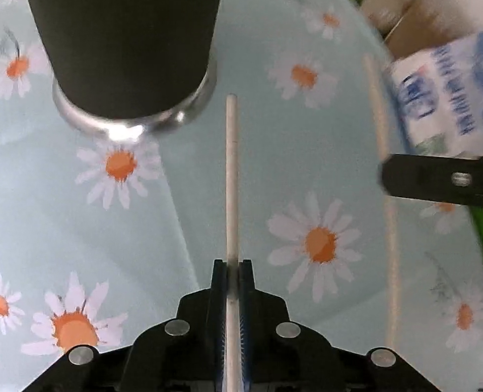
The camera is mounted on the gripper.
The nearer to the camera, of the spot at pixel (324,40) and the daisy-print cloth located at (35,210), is the daisy-print cloth located at (35,210).
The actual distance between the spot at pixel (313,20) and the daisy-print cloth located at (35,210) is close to 29.2 centimetres.
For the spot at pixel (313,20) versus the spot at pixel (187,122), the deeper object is the spot at pixel (313,20).
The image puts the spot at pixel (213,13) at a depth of 13.2 centimetres.
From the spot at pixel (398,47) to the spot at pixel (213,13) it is 22.2 centimetres.
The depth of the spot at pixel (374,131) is 23.3 centimetres.
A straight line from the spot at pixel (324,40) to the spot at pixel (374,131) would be 10.3 centimetres long.
